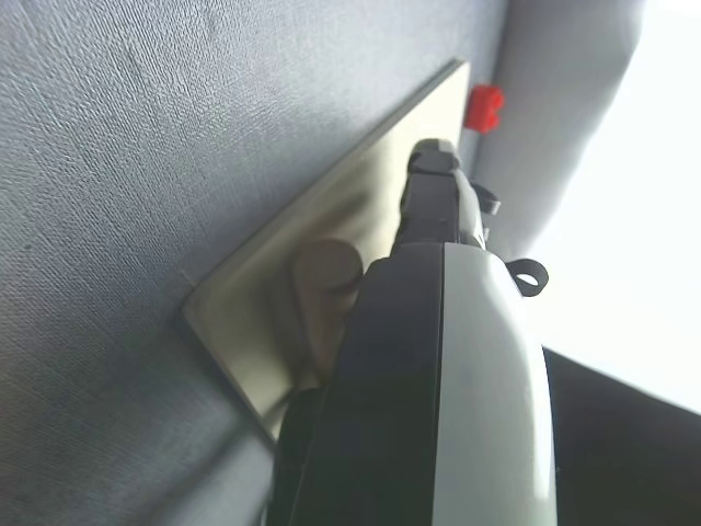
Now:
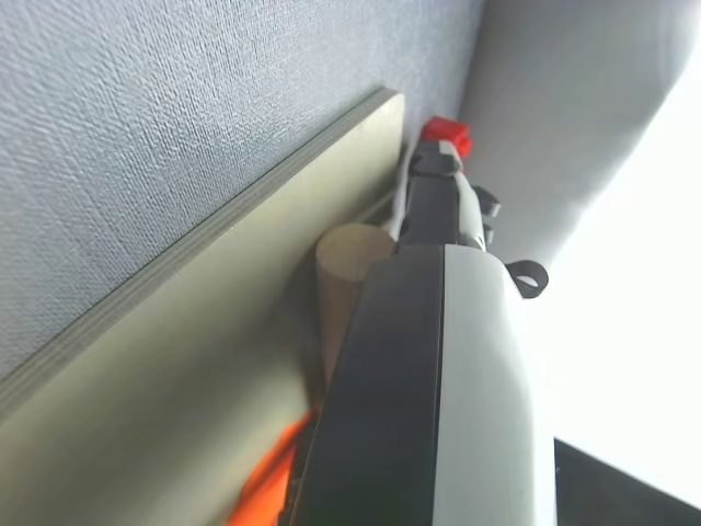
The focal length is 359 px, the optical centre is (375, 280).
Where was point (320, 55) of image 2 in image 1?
[435, 43]
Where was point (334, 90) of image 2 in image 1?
[437, 60]
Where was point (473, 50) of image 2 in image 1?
[499, 39]
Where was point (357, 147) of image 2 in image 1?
[444, 91]
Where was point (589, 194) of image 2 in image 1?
[583, 134]
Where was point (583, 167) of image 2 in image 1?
[577, 114]
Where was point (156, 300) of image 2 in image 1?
[383, 144]
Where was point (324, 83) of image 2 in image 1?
[434, 57]
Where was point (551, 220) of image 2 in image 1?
[558, 157]
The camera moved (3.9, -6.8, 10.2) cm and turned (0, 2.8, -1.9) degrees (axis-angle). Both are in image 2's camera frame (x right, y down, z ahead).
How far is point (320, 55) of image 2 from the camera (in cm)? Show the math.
In image 1: (435, 43)
Lens distortion: small
With the camera's turn undone = (435, 43) rotated by (0, -2.8, 1.9) degrees = (425, 47)
Disparity in x = 425 - 320 = 105 px
Pixels from centre = 425 - 375 = 50 px
Depth = (focal length * move right - pixels from centre * move ahead) / disparity = (359 * 3.9 - 50 * 10.2) / 105 = (1400.1 - 510) / 105 = 890.1 / 105 = 8.5 cm
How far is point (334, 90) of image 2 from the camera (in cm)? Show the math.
In image 1: (437, 60)
Lens distortion: small
With the camera's turn undone = (437, 60) rotated by (0, -2.8, 1.9) degrees = (426, 64)
Disparity in x = 426 - 334 = 92 px
Pixels from centre = 426 - 375 = 51 px
Depth = (focal length * move right - pixels from centre * move ahead) / disparity = (359 * 3.9 - 51 * 10.2) / 92 = (1400.1 - 520.2) / 92 = 879.9 / 92 = 9.6 cm
